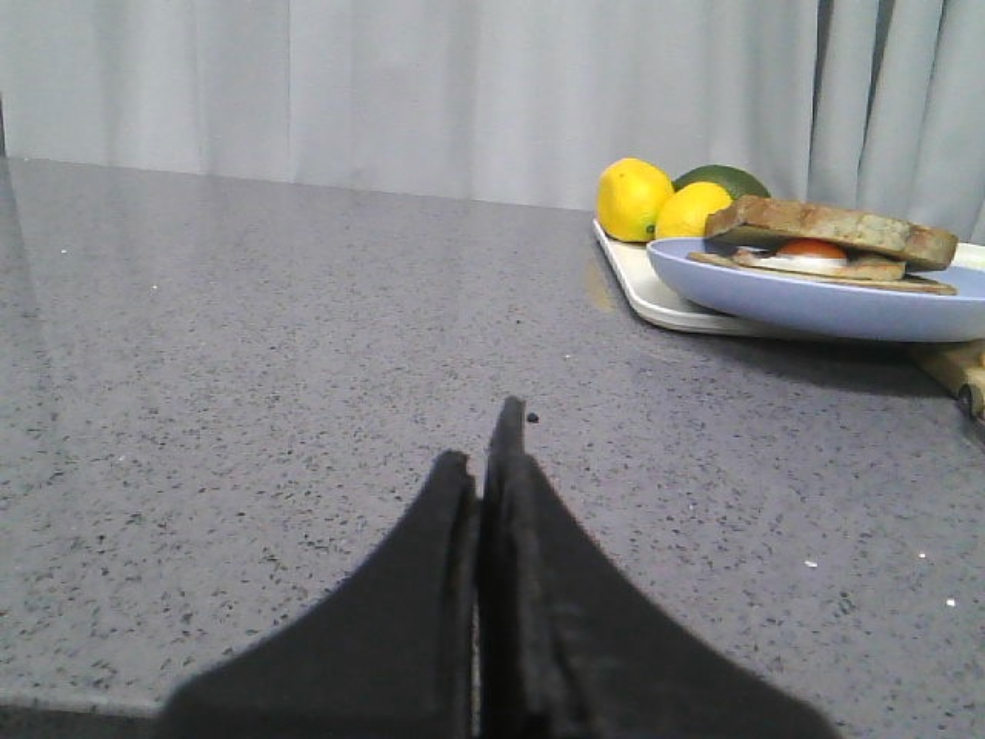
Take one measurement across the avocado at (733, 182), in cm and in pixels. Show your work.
Physical size ≈ 7.2 cm
Opposite edges: (682, 174), (767, 188)
Apparent size = sqrt((767 - 682)^2 + (188 - 174)^2) = 86 px
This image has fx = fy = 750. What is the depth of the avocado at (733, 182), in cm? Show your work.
Depth = focal length * physical size / apparent size = 750 * 7.2 / 86 = 62.8 cm
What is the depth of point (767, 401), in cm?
38.4
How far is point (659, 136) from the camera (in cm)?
76.0
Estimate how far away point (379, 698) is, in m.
0.06
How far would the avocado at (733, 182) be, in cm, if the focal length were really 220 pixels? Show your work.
Depth = focal length * physical size / apparent size = 220 * 7.2 / 86 = 18.4 cm
